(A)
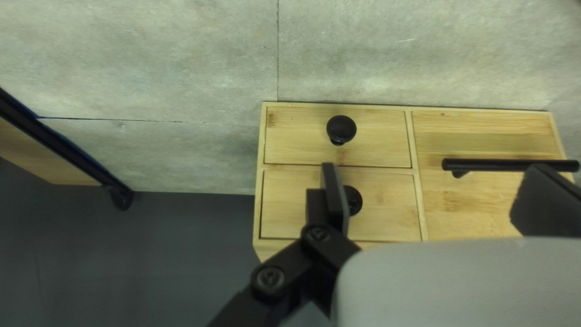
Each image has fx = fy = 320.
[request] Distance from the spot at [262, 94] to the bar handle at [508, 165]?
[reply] 25.7 centimeters
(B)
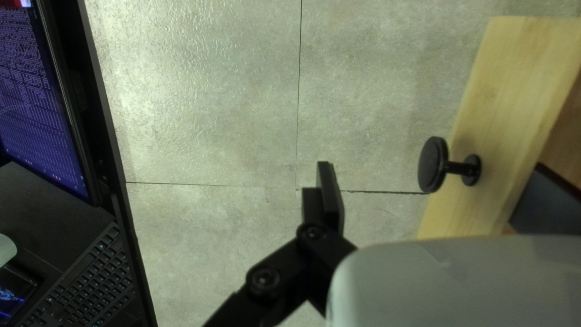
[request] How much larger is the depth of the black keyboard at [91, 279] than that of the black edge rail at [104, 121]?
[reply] 30.7 centimeters
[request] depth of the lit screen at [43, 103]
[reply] 29.1 centimeters
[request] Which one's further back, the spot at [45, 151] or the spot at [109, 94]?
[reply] The spot at [45, 151]
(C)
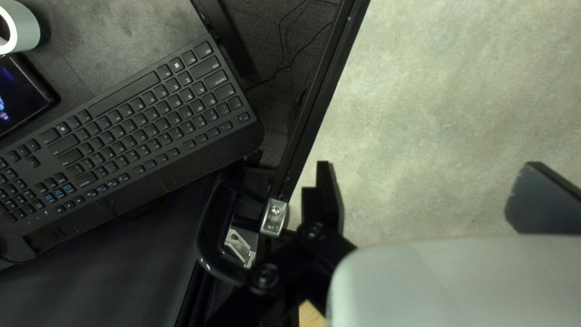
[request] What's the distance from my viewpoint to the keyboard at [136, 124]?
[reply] 45.2 centimeters
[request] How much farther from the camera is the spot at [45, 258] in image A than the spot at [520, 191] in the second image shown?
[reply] 52.4 centimeters
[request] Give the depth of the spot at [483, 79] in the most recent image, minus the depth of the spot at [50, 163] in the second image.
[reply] -6.1 centimeters
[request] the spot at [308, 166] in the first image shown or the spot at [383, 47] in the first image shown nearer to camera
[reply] The spot at [383, 47] in the first image shown
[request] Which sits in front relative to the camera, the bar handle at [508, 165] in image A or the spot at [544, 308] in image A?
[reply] The spot at [544, 308] in image A
